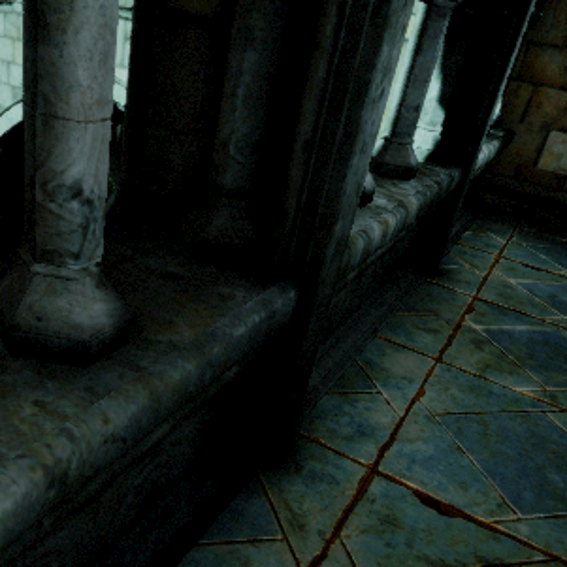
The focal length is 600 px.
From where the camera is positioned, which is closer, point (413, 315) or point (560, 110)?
point (413, 315)

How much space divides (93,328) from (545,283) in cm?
530

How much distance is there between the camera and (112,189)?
1643 cm

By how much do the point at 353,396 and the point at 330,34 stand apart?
2069 mm

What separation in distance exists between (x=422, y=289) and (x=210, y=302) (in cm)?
348

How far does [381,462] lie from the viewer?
2.98 metres

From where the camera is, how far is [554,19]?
25.0 feet

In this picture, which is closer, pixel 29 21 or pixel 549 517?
pixel 29 21

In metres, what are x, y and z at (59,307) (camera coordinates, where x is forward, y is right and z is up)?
(1.49, -0.58, -0.07)

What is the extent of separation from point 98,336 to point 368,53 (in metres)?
1.28

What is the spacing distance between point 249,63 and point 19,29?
36.3ft

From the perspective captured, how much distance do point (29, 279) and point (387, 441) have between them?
2197mm

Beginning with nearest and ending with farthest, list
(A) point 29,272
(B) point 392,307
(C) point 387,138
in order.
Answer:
(A) point 29,272 → (C) point 387,138 → (B) point 392,307

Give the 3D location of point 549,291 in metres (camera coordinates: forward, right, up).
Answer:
(5.79, 2.35, -0.10)

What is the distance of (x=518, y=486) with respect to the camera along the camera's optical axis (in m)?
3.05

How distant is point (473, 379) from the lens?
396cm

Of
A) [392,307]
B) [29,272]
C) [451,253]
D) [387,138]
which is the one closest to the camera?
[29,272]

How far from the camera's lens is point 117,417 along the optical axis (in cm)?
141

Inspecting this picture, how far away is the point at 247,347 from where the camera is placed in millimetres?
2034

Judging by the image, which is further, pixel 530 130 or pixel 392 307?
pixel 530 130

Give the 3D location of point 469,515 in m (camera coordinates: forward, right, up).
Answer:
(2.78, 0.83, -1.06)

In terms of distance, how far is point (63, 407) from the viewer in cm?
136

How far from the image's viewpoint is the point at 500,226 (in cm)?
751
